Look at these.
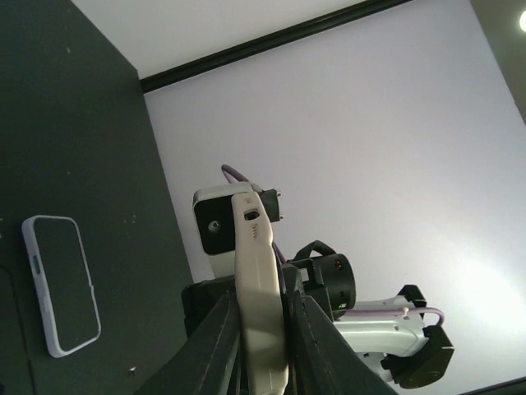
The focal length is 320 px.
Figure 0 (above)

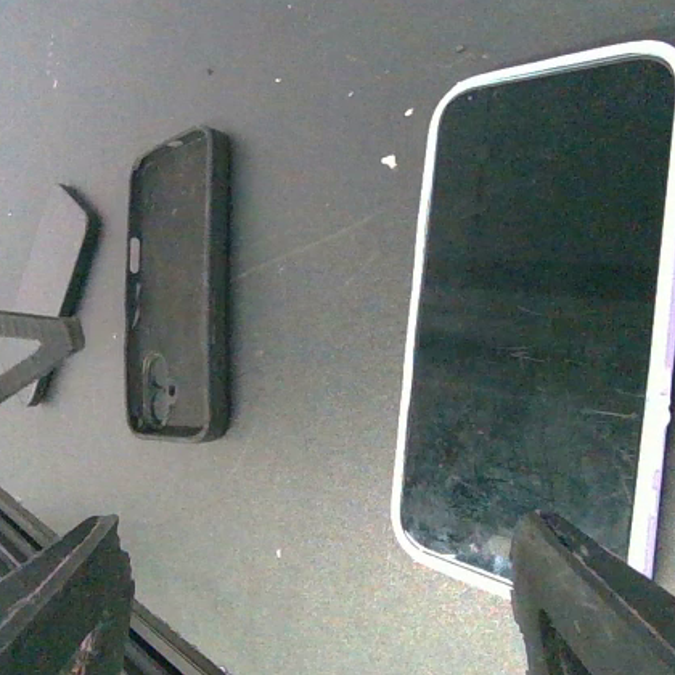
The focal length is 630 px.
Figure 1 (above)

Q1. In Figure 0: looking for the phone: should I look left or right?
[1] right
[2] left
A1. 2

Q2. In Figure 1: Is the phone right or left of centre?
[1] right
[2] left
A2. 1

